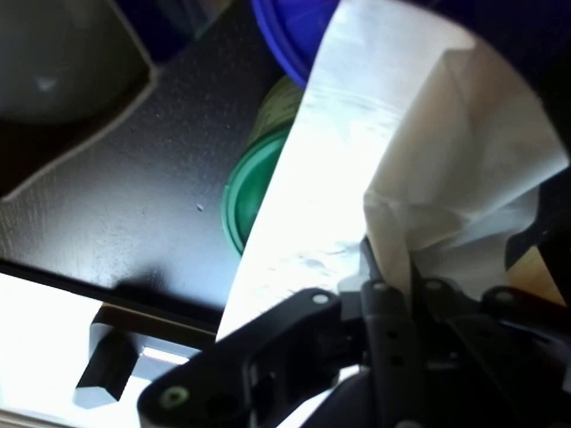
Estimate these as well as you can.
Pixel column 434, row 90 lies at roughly 0.142 meters from the camera.
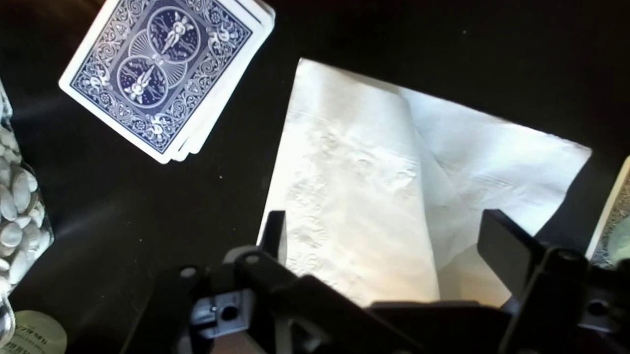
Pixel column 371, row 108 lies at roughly 0.173 meters from the camera.
